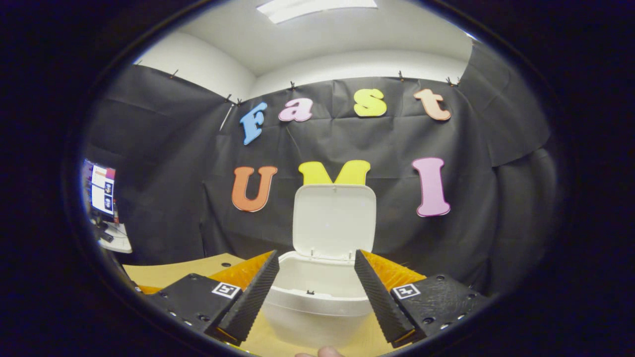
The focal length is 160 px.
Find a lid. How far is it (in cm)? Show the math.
Pixel: (334, 207)
Edge pixels: (293, 220), (375, 223)
Span in pixels = sqrt((375 - 293)^2 + (223 - 220)^2) = 82 px
True span ≈ 18.8 cm
Distance from the camera = focal length * true span / span in pixels = 160 * 18.8 / 82 = 36.7 cm
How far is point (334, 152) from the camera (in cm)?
78.5
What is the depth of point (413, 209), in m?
0.593
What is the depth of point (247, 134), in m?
0.992
